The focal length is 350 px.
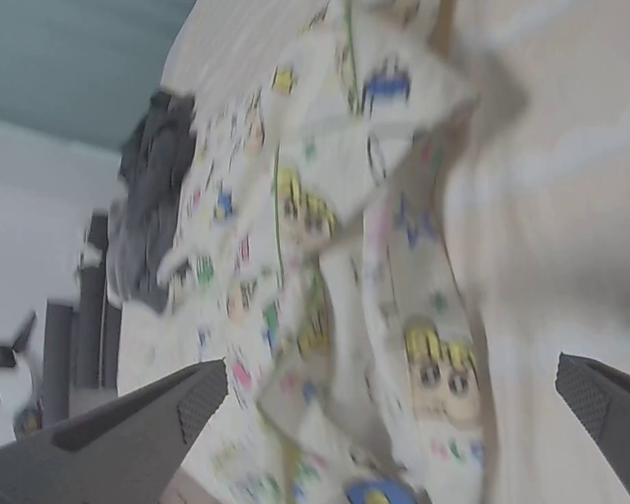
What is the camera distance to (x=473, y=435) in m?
0.132

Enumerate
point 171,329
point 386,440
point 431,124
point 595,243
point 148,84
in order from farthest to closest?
point 148,84 > point 171,329 > point 386,440 > point 431,124 > point 595,243

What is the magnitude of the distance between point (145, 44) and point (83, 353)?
1.776 m

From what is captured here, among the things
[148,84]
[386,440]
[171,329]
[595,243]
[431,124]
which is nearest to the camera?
[595,243]

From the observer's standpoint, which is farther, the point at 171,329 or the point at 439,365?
the point at 171,329

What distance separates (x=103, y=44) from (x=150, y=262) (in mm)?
1704

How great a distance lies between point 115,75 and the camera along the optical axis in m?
1.805

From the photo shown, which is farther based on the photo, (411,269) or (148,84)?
(148,84)

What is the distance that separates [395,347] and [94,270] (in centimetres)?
258.7

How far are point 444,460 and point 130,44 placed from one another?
214.7 cm

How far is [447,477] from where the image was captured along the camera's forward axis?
0.136 m

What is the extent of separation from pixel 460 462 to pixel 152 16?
6.542 ft

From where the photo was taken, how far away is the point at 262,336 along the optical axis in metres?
0.287

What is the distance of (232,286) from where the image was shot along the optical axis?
0.351 m

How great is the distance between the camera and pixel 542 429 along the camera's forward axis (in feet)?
0.376

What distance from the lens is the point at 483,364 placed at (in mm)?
140

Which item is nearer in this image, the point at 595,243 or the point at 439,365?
the point at 595,243

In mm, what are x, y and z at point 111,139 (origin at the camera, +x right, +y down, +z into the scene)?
(-1474, -739, 2318)

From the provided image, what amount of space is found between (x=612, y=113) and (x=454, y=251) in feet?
0.294

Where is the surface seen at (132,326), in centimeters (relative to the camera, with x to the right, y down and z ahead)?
(-46.5, 19.7, 88.0)

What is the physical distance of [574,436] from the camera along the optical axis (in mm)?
104

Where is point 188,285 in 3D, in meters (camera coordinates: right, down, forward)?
(-0.168, 0.047, 0.473)

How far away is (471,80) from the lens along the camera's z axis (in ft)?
0.512
